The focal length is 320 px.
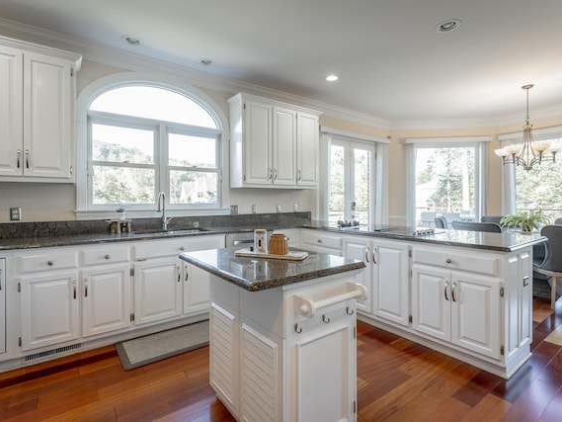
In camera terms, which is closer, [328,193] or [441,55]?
[441,55]

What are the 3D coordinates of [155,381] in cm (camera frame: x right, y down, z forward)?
(-85, 116, 218)

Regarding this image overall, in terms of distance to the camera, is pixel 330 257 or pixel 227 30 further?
pixel 227 30

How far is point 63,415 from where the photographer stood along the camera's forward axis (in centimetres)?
184

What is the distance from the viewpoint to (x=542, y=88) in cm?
414

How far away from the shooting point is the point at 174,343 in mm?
2733

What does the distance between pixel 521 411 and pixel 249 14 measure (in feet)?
10.5

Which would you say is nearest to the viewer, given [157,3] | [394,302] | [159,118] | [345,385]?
[345,385]

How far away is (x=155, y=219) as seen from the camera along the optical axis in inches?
133

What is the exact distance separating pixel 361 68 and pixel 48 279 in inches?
138

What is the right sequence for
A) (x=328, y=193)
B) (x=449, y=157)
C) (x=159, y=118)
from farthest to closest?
(x=449, y=157) > (x=328, y=193) > (x=159, y=118)

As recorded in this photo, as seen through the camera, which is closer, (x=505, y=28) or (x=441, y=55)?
(x=505, y=28)

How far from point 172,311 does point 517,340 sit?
2773mm

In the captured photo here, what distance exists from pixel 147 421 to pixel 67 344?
115cm

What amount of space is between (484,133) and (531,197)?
4.21 ft

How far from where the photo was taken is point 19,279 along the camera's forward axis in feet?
7.49

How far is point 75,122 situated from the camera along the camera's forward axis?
2725mm

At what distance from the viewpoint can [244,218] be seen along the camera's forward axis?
4063mm

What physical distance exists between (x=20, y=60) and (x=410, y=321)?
3.77 m

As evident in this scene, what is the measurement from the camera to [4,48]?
7.86 feet

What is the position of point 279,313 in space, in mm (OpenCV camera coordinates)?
(-9, 449, 1406)

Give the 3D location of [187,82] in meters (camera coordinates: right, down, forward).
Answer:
(-1.05, -1.43, 3.58)

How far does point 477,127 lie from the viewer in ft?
18.4
